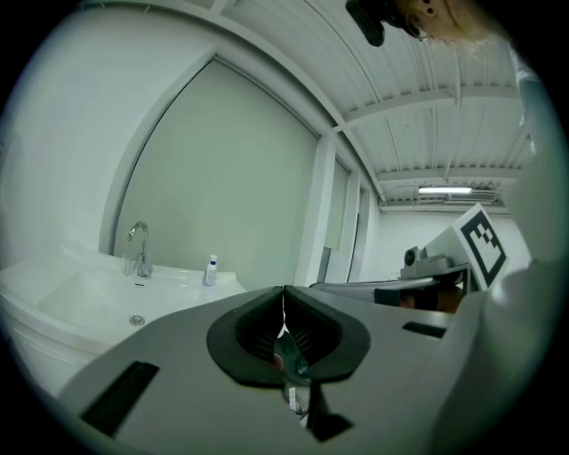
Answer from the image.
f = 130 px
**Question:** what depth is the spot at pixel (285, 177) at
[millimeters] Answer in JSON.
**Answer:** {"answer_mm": 1283}

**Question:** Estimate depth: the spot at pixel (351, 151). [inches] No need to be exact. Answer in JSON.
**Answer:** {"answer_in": 80}

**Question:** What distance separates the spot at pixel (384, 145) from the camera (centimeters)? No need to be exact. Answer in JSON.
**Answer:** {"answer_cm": 176}

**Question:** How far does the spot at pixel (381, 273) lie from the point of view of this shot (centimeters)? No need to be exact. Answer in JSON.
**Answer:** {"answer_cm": 313}

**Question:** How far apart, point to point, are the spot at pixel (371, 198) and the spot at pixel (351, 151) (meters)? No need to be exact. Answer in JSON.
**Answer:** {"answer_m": 1.37}

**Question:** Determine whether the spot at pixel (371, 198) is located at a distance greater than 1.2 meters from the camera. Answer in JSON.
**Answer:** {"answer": true}

